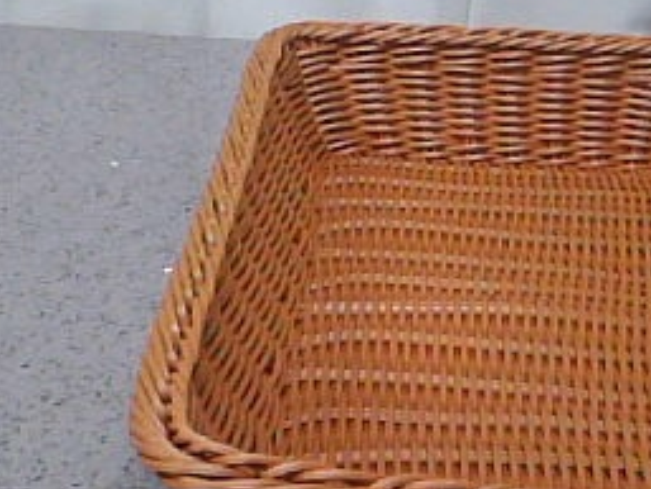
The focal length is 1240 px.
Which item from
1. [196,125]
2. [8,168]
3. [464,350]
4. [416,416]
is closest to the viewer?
[416,416]

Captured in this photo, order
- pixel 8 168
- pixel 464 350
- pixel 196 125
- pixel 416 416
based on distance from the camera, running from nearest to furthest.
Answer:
pixel 416 416 < pixel 464 350 < pixel 8 168 < pixel 196 125

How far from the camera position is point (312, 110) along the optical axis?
1.915 feet

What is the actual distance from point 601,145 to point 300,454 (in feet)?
0.86

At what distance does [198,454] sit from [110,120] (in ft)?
1.19

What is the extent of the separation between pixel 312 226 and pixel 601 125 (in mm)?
158

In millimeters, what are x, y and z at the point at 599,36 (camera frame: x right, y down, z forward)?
(131, -100, 590)

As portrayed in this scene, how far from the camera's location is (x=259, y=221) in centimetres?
46.0

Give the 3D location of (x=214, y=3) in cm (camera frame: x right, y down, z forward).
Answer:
(-6.8, -14.6, 75.0)

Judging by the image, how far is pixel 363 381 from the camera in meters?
0.44

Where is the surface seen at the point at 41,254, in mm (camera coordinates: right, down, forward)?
(-119, 4, 525)

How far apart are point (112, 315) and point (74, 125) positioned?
0.597ft

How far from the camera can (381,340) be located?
46.1 cm

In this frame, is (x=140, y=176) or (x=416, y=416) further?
(x=140, y=176)

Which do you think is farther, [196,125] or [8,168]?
[196,125]

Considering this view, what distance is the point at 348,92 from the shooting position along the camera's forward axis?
0.59 metres

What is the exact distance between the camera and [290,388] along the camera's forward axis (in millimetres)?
432

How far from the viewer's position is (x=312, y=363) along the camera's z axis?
44.6 centimetres

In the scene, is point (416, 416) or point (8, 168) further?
point (8, 168)

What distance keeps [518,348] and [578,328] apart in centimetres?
3.0

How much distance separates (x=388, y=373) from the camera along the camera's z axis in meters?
0.44

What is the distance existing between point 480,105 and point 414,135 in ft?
0.11

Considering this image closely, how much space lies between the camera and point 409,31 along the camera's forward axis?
0.59m
